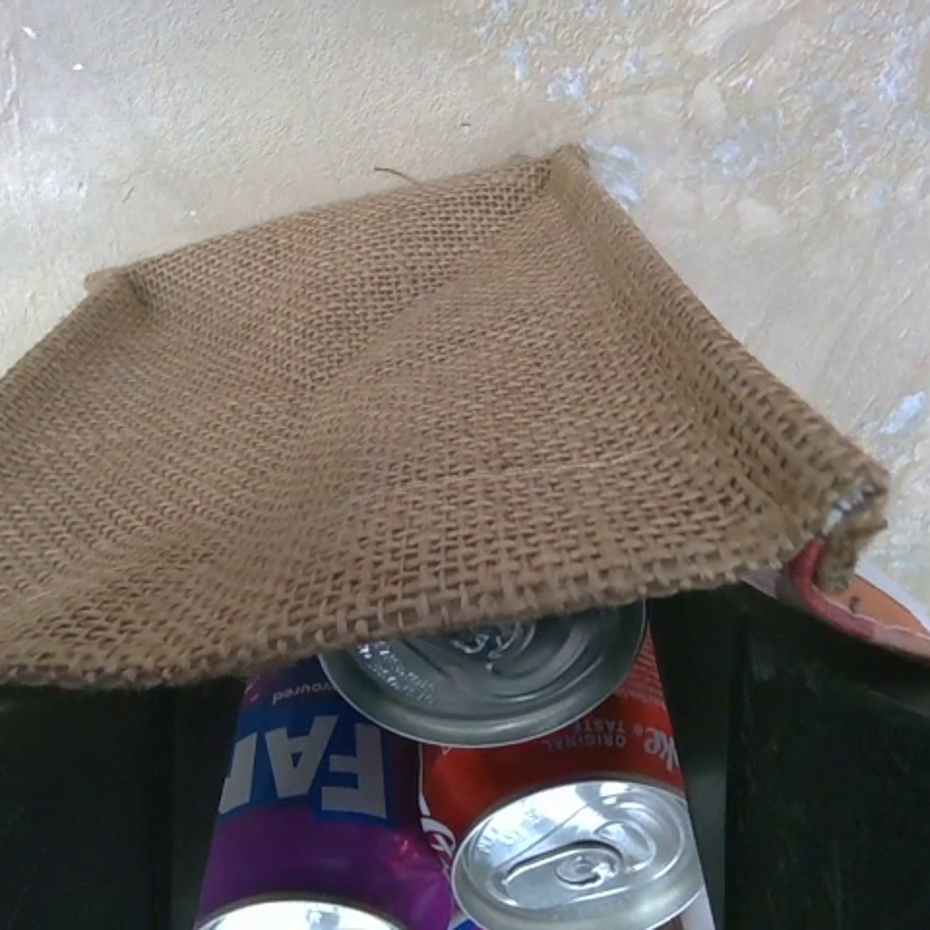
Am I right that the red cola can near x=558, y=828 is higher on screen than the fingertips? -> no
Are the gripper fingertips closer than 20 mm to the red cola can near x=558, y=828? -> no
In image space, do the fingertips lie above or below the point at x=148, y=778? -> above
